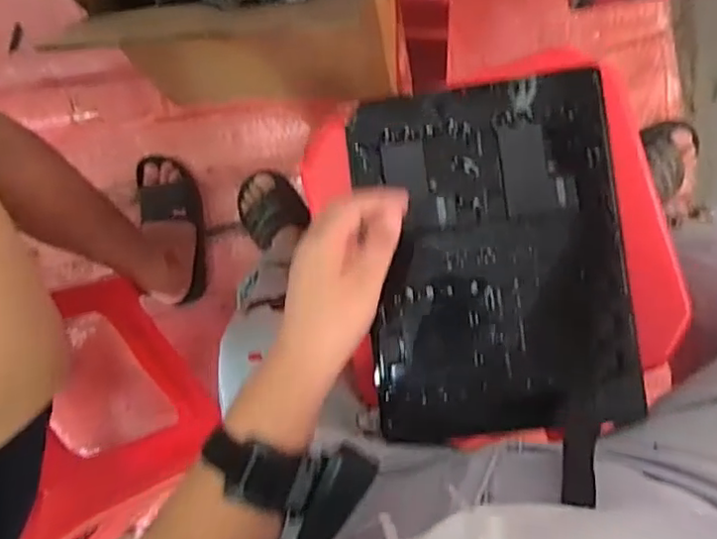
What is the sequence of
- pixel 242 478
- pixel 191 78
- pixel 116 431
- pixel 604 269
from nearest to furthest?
pixel 242 478 < pixel 604 269 < pixel 191 78 < pixel 116 431

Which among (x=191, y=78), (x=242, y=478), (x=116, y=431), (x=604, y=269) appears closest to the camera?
(x=242, y=478)

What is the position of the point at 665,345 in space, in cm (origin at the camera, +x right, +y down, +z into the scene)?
(26.9, 6.6, 55.7)

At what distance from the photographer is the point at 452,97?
695mm

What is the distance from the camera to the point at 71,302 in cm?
91.2

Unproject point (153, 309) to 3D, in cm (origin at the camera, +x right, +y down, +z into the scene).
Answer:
(-34.3, 6.7, 106.3)

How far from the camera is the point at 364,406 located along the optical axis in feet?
1.903

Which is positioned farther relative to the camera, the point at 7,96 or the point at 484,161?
the point at 7,96

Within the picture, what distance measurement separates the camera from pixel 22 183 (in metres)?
0.849

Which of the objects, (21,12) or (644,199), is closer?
(644,199)

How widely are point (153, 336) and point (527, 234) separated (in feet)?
2.298

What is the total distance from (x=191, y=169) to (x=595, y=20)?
0.721 meters

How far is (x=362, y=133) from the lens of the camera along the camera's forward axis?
1.786ft

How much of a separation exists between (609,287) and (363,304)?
0.792 feet

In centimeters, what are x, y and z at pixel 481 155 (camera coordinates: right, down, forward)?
(10.4, -9.7, 53.9)

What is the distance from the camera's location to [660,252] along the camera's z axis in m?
0.548

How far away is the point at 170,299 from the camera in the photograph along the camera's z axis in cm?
106.3

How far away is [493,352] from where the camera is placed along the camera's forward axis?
536 millimetres

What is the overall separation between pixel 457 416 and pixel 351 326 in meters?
0.191

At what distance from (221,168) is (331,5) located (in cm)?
43.7

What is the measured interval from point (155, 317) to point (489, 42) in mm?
705

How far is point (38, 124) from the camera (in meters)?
1.095

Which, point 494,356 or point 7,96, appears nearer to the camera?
point 494,356
